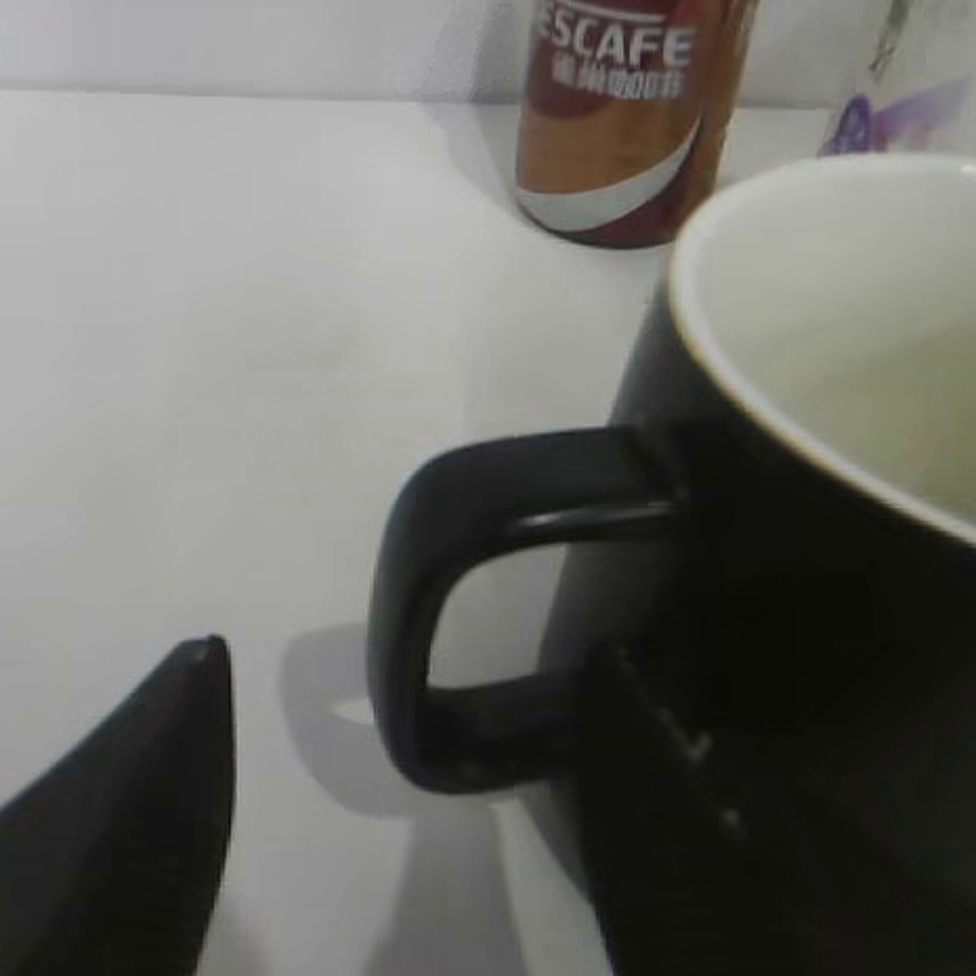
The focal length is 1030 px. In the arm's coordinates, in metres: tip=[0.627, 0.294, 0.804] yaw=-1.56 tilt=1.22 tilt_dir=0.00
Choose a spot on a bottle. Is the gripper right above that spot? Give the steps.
Bottle: pixel (639, 47)
Spot straight below the gripper: (403, 742)
Offset right in the picture ≈ 0.058 m
Offset up in the picture ≈ 0.186 m
Picture right, in the arm's axes = (cos(yaw), sin(yaw)) = (cos(-1.56), sin(-1.56)) = (0.011, -1.000)
Picture up, in the arm's axes = (-sin(yaw), cos(yaw)) = (1.000, 0.011)
Move = offset right × picture right + offset up × picture up = 0.058 × (0.011, -1.000) + 0.186 × (1.000, 0.011) = (0.187, -0.056) m
New position = tip + move = (0.627, 0.294) + (0.187, -0.056) = (0.814, 0.238) m
Distance to move = √(0.187² + (-0.056)²) = 0.195 m
Lined up (within 0.02 m)? 0.195 ≥ 0.02, so no
